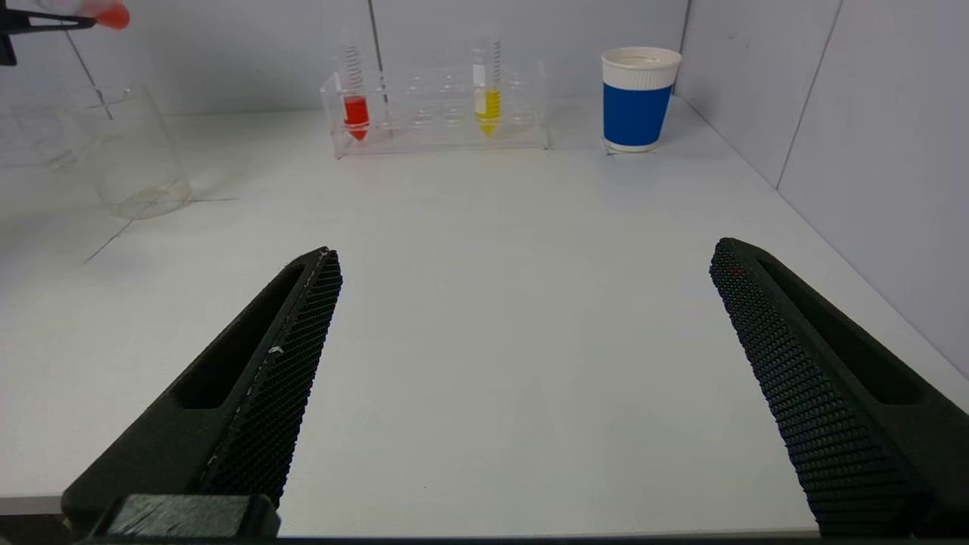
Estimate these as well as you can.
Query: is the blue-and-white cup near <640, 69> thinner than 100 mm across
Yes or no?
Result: Yes.
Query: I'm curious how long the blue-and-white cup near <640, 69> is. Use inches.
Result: 4
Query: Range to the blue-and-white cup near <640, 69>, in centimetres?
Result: 46
